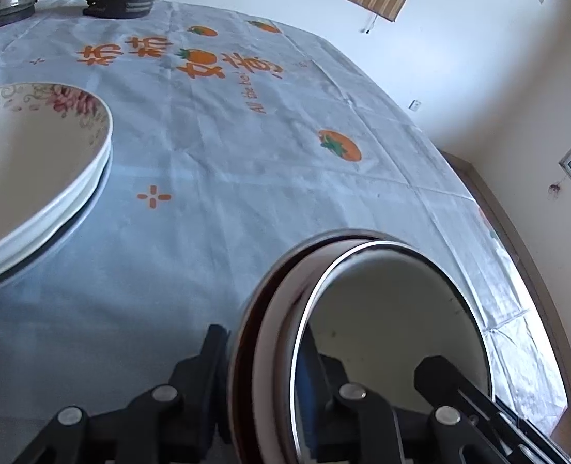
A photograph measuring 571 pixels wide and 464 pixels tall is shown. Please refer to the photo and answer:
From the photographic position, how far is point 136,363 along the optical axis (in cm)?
12.3

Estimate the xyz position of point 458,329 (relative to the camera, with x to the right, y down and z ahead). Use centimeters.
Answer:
(7.7, 4.1, 12.0)

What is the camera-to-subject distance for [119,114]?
0.229 metres

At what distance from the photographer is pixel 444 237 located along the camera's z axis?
0.307 metres

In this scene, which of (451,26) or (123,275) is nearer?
(123,275)

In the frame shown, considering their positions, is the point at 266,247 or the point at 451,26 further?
the point at 451,26

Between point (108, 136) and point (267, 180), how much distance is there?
0.440 ft

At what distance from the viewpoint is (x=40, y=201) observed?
140 millimetres

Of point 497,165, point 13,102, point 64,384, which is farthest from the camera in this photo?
point 497,165

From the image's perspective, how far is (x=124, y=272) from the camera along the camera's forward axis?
0.490 ft

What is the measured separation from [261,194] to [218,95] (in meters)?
0.148

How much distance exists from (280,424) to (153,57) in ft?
1.322

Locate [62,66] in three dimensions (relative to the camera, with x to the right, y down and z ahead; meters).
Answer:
(-0.240, -0.192, 0.251)

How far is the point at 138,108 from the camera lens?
0.243m

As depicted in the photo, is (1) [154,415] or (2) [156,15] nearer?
(1) [154,415]

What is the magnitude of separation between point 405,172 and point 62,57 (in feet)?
1.450

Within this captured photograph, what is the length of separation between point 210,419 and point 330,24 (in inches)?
84.95

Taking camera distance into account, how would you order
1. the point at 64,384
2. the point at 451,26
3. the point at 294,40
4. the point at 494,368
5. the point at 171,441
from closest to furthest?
the point at 171,441 < the point at 64,384 < the point at 494,368 < the point at 294,40 < the point at 451,26

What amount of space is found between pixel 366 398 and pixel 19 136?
238 millimetres

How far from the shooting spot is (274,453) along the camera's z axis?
0.200ft

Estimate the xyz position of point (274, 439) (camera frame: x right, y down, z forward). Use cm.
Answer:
(-0.2, 4.9, 6.3)

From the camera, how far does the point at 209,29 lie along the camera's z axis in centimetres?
47.4

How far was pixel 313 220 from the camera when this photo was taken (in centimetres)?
23.4
